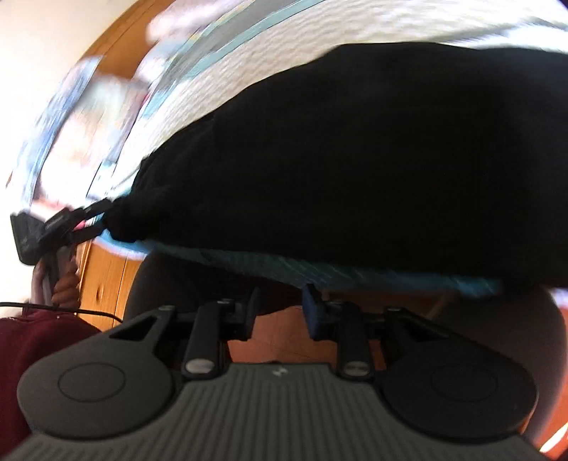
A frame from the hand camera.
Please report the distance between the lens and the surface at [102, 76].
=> 32.5 inches
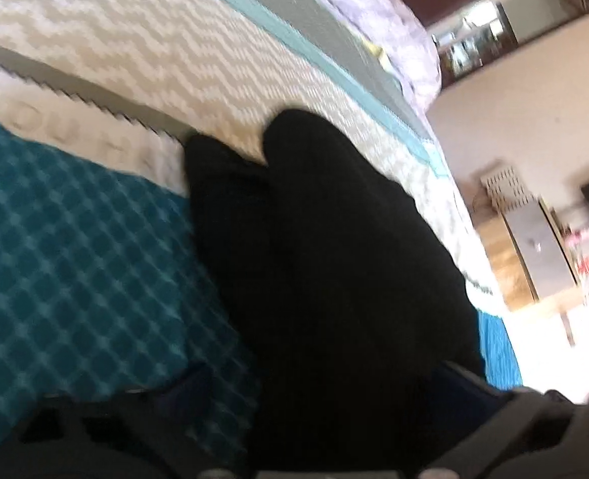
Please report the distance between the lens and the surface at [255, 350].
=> 5.9 inches
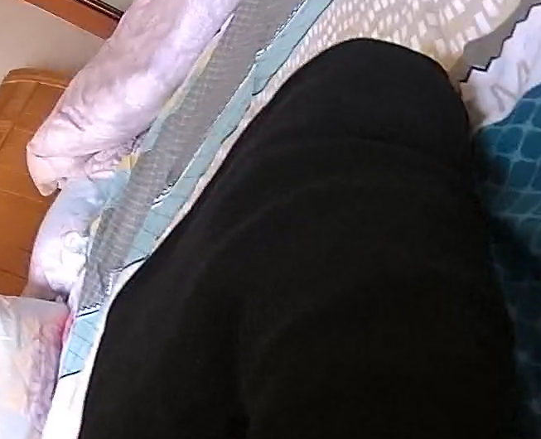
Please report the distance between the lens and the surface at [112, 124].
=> 56.6 inches
